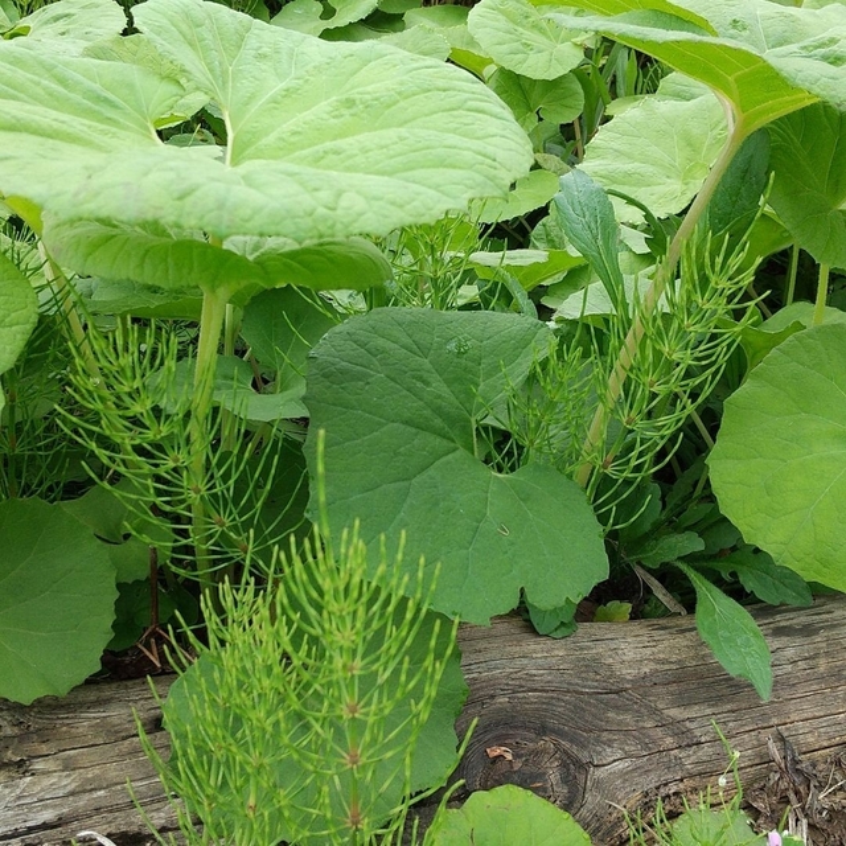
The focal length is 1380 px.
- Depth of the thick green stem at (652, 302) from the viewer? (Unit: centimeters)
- That's 86.9 centimeters.
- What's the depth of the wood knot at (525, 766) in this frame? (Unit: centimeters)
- Its depth is about 86.8 centimeters.
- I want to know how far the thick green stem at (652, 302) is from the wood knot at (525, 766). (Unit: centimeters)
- Estimated: 30.3 centimeters.
